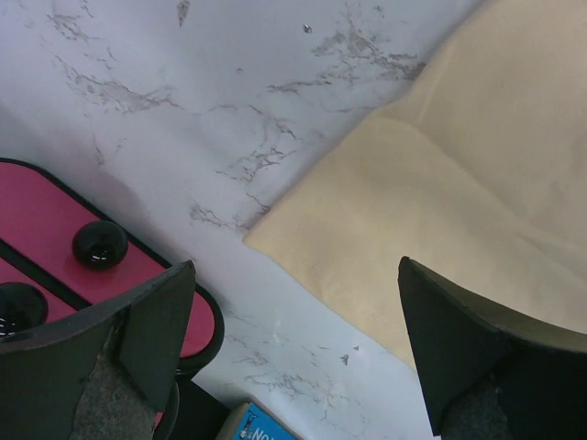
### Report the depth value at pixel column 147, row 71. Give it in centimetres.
19.0 cm

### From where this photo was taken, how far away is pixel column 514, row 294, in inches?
7.7 in

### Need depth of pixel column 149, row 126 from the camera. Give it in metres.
0.206 m

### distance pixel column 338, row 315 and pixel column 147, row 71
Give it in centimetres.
18.5 cm

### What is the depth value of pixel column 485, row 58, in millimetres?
144 mm

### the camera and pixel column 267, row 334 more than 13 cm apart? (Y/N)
Y

